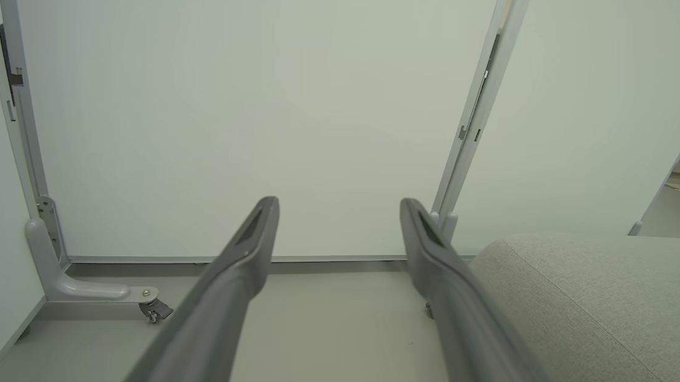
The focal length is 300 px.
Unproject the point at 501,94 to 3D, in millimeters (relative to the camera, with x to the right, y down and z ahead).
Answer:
(417, -249, 784)

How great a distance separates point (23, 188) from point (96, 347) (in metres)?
0.339

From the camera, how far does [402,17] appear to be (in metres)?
0.643

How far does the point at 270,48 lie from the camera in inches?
23.59

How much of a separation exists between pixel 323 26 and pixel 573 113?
2.491ft

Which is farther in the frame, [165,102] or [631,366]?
[165,102]

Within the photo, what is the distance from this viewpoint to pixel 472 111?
79.0 centimetres

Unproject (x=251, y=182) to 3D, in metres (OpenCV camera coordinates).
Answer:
(-0.209, -0.020, 0.706)

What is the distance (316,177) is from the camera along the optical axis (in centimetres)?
74.5

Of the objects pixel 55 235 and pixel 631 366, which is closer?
pixel 631 366

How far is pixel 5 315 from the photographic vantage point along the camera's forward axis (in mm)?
448

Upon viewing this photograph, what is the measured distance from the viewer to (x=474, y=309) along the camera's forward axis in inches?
2.66

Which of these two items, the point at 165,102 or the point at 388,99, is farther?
the point at 388,99

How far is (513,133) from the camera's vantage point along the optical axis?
84.5cm

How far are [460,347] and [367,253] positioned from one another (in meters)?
0.841

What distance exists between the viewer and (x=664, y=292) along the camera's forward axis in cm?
45.8

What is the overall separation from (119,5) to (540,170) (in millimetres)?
1121
